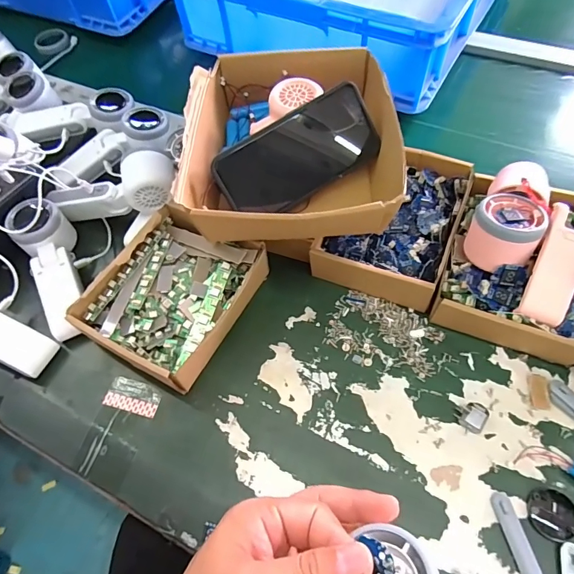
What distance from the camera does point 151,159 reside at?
17.69 inches

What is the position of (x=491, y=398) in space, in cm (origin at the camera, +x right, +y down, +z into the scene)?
(18.9, 10.3, 38.6)

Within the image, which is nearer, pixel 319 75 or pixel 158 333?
pixel 158 333

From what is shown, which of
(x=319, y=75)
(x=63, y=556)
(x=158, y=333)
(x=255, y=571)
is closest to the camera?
(x=255, y=571)

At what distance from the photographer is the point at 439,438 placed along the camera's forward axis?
1.219 feet

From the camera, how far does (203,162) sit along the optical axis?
1.376ft

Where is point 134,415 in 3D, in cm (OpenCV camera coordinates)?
(-14.6, 12.3, 40.0)

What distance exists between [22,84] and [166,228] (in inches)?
13.34

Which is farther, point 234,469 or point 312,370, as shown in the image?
point 312,370

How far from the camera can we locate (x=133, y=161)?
0.451 m

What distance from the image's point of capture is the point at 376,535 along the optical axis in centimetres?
23.3

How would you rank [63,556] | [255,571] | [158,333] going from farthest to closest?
[63,556], [158,333], [255,571]

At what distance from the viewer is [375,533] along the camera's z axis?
0.767 ft

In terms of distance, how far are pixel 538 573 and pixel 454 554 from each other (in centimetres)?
6.0

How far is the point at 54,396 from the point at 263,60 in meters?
0.423

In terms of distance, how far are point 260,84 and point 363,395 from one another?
0.367 m

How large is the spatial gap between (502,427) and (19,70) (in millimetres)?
760

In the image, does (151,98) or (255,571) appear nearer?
(255,571)

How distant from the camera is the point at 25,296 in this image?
475 millimetres

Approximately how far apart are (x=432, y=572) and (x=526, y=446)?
0.202 m

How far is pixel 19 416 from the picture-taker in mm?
410

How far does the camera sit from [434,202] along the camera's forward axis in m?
0.454

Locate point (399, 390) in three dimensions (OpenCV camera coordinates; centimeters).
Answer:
(10.7, 9.8, 39.7)
